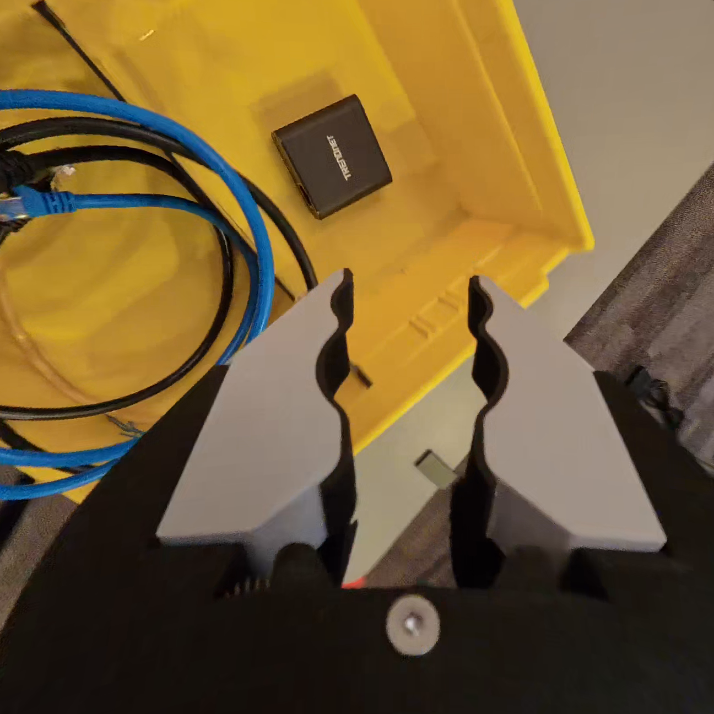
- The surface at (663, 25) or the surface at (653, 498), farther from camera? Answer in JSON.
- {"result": "surface at (663, 25)"}
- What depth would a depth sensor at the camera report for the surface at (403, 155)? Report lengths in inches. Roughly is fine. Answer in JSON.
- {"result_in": 11}
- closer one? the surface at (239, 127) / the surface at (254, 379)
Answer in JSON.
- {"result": "surface at (254, 379)"}
